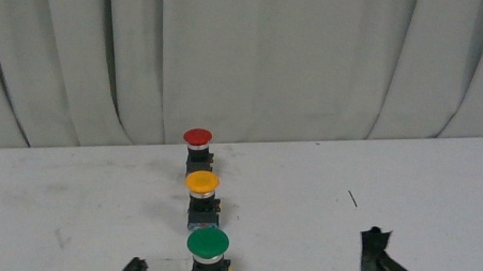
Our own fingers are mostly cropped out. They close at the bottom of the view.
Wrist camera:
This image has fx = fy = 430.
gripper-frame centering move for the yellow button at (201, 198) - left by 9 mm, down by 198 mm
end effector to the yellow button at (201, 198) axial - 315 mm
